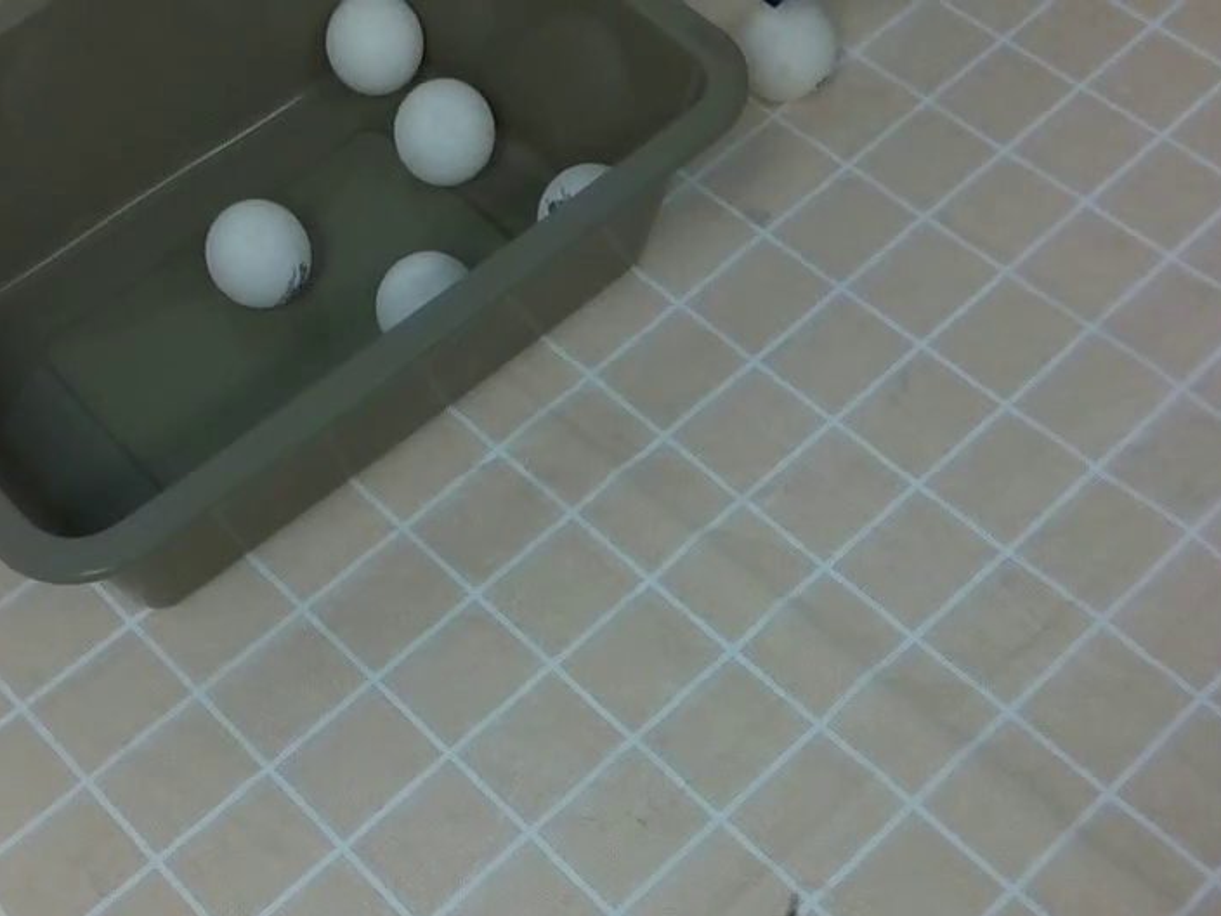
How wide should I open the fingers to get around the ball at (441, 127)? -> 0.039 m
